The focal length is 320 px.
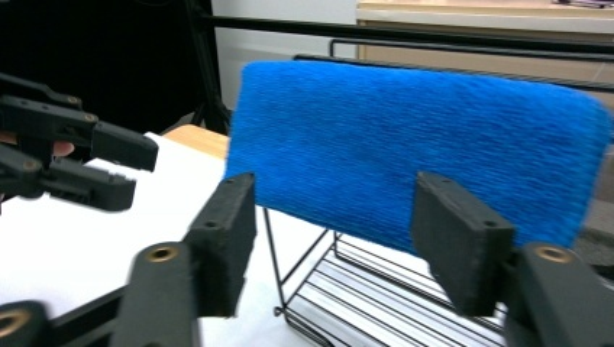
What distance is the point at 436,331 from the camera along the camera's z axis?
31.5cm

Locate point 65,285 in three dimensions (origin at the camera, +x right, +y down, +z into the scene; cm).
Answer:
(-29.7, 13.9, 38.5)

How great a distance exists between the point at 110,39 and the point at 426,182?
66.44 inches

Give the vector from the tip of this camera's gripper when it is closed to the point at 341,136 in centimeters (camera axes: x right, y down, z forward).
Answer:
(0.7, -2.4, 3.4)

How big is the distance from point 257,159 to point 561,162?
13.1 centimetres

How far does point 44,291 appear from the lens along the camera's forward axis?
0.380 metres

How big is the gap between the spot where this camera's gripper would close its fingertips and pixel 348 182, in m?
0.037

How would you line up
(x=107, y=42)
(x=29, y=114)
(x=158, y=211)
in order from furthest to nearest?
(x=107, y=42), (x=158, y=211), (x=29, y=114)

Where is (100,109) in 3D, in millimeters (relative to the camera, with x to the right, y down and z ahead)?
(-963, -300, 1463)

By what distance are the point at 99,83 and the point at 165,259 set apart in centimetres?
168.7

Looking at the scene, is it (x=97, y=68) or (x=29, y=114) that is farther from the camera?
(x=97, y=68)

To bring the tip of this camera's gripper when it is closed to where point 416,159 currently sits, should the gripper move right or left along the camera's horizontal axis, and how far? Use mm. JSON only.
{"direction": "right", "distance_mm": 37}

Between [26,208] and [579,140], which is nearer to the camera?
[579,140]

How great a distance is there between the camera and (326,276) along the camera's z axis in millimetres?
377

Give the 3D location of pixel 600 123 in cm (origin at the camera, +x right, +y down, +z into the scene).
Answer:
(9.7, -1.6, 10.3)

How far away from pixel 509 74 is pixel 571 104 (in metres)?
1.205

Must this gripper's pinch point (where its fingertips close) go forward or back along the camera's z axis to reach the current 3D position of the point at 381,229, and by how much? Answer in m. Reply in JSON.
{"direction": "forward", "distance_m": 0.029}

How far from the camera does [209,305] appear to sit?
0.236ft

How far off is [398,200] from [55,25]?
159.6 cm

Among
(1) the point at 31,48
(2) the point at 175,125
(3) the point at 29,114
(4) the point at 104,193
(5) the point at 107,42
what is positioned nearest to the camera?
(4) the point at 104,193

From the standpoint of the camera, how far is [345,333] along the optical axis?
0.320 metres

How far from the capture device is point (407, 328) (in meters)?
0.320

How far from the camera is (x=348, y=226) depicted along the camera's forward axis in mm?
150

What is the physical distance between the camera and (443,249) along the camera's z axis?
0.269 feet

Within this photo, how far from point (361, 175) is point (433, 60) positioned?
132.7cm

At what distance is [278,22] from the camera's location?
123.0cm
